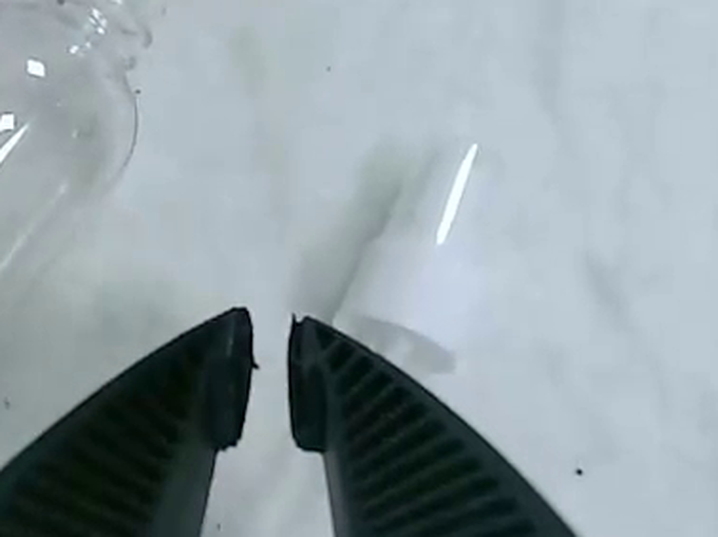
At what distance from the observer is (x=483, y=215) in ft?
0.612

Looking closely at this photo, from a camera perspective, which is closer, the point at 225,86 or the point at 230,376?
the point at 230,376

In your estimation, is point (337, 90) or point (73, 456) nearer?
point (73, 456)

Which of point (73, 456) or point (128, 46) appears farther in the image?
point (128, 46)

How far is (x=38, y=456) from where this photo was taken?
99mm

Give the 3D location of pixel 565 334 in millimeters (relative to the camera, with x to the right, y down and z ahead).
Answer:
(43, 14, 183)

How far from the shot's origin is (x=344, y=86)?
19.2cm

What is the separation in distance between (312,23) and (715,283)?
0.106 metres

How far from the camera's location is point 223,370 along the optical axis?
0.123 metres

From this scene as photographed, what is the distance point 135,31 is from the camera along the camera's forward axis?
7.36 inches

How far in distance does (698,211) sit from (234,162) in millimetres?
103

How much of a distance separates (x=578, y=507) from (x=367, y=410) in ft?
0.255

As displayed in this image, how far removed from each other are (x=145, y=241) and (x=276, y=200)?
29mm

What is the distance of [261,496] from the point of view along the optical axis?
16.6 centimetres

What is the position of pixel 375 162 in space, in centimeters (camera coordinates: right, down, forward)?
(0.4, -2.3, 18.8)

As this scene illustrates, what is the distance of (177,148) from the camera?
182mm

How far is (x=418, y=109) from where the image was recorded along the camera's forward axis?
0.631 ft

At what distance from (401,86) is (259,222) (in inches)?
1.83

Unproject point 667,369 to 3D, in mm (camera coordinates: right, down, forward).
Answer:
(64, 21, 184)

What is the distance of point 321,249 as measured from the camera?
18.0 cm

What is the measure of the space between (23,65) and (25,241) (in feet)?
0.131
